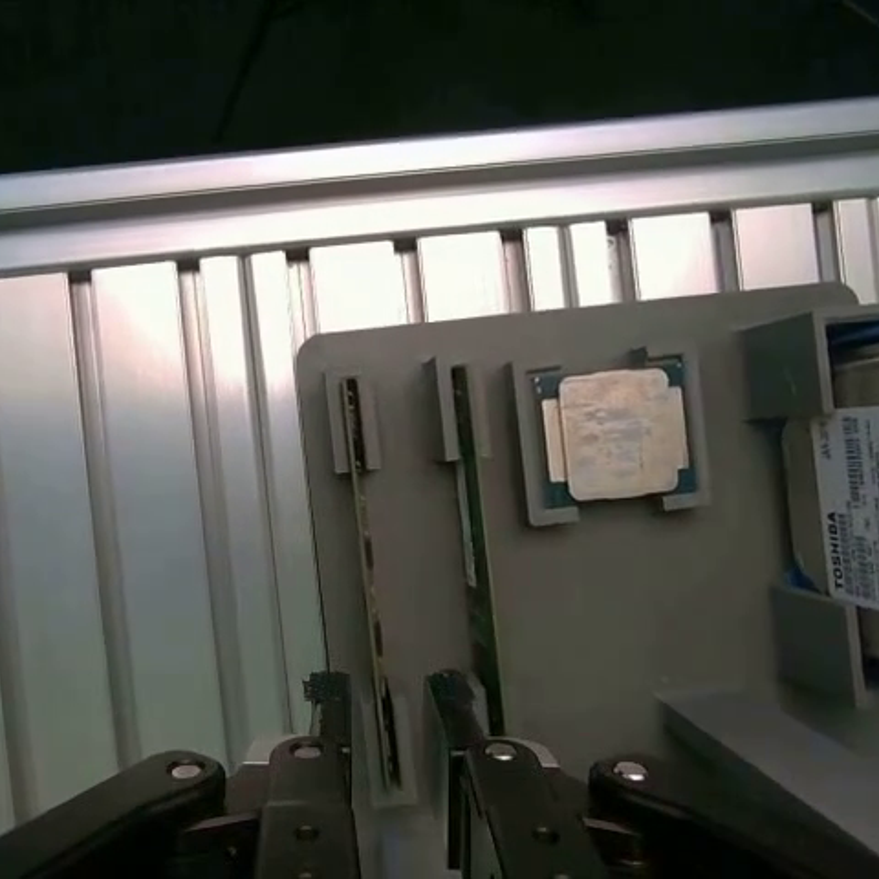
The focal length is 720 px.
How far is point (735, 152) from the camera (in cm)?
26.9
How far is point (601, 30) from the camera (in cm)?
112.7
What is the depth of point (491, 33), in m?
1.119
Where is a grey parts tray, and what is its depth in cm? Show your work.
Pixel: (627, 599)
Opposite edges: (321, 575), (785, 522)
Size in pixels = √((785 − 321)² + (575 − 522)²) = 467 px
Physical size ≈ 16.9 cm
Distance from the camera = focal length × physical size / size in pixels = 720 × 16.9 / 467 = 26.1 cm
